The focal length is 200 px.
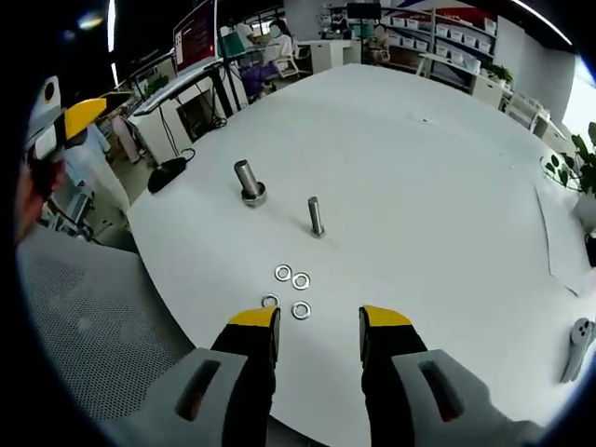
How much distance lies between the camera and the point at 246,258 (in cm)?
21.9

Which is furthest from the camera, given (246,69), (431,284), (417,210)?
(246,69)

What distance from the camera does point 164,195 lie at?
1.063ft

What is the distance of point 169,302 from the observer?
0.633 feet

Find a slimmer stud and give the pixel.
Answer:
[316, 216]

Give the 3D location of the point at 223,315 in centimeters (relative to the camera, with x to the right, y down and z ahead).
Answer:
(-9.6, 10.3, 18.2)

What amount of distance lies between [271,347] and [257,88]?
2.505 metres

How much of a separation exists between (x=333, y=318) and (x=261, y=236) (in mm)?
129

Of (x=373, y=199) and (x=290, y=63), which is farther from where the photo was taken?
(x=290, y=63)

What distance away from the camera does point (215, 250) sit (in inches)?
9.04

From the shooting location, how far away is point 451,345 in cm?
13.0

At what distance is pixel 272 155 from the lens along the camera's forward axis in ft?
1.082

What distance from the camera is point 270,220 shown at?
9.70 inches

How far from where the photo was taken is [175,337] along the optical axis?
6.69 inches

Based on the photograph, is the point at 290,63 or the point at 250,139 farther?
the point at 290,63

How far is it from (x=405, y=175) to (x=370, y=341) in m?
0.258

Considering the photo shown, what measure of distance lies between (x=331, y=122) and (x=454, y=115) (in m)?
0.396

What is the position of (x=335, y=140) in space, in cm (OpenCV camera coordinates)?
(4.7, -14.8, 33.4)
